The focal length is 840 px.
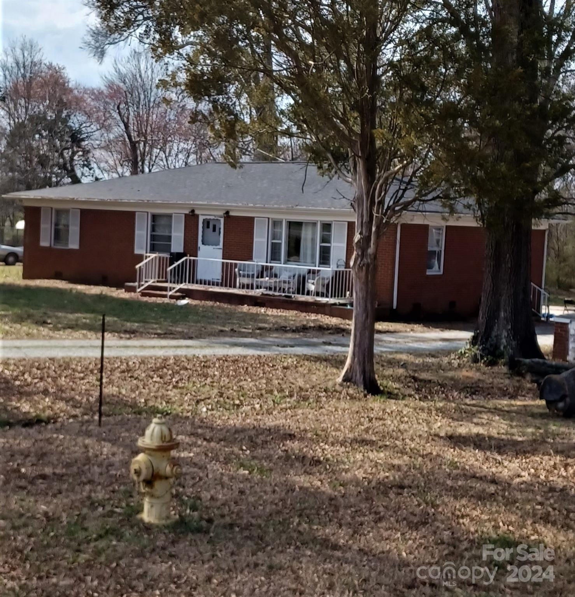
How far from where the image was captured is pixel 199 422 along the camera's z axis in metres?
8.80

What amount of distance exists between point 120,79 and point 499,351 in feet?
120

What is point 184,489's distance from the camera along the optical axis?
6336mm

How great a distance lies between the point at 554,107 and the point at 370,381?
169 inches

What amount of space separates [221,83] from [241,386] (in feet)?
13.3

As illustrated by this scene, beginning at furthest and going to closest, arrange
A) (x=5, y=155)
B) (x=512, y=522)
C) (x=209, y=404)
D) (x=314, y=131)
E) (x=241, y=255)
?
(x=5, y=155) > (x=241, y=255) > (x=314, y=131) > (x=209, y=404) > (x=512, y=522)

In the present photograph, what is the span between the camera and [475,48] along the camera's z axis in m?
10.4

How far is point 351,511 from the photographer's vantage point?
20.0 feet

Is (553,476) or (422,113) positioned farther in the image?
(422,113)

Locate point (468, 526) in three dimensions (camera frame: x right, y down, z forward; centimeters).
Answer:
(127, 159, 591)

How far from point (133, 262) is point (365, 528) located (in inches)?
828

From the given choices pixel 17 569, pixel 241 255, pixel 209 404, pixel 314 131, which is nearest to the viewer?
pixel 17 569

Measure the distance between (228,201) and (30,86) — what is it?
25155 millimetres

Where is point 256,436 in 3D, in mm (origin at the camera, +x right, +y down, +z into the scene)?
(-301, 1361, 8336)

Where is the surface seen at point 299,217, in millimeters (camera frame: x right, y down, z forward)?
(326, -2168, 22469)

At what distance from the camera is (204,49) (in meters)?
10.8

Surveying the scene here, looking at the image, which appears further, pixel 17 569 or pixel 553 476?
pixel 553 476

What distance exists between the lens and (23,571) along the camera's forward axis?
4.71 m

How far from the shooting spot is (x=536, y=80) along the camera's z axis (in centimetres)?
1096

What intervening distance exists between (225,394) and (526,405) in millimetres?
4103

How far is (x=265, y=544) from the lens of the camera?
17.5 feet

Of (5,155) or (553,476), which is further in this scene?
(5,155)

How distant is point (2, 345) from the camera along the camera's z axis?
12508 millimetres
